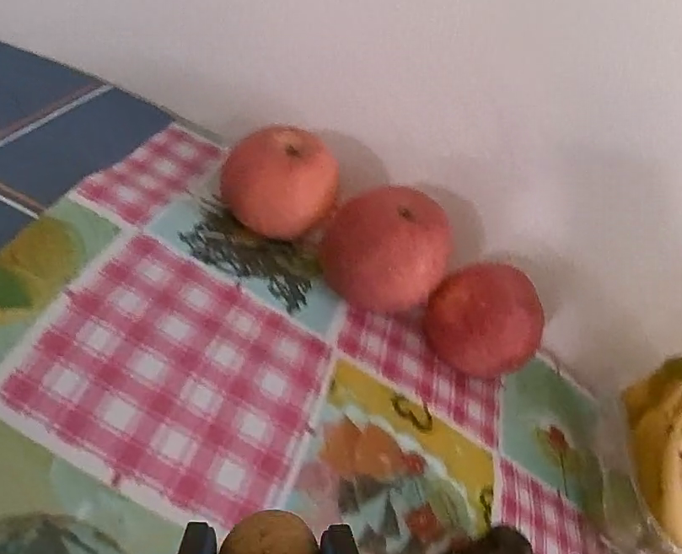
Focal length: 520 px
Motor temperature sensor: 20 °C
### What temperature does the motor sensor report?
20 °C

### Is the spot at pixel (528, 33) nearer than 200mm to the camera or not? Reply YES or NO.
NO

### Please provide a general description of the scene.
Three reddish apples rest in a row on a colourful patchwork-patterned tablecloth beside a pale wall. Part of a yellow object, resembling bananas, is visible at the right edge, and a round brownish object appears between dark gripper fingers at the bottom. A blue surface with pale and brown lines is visible at the upper left.

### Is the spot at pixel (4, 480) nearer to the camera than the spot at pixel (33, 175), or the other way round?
The spot at pixel (4, 480)

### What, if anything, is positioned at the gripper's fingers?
A round, brownish object is positioned between the two dark gripper fingers.

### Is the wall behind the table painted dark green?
No, it is a pale, off-white colour.

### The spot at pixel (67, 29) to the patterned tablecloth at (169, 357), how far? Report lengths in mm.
About 316mm

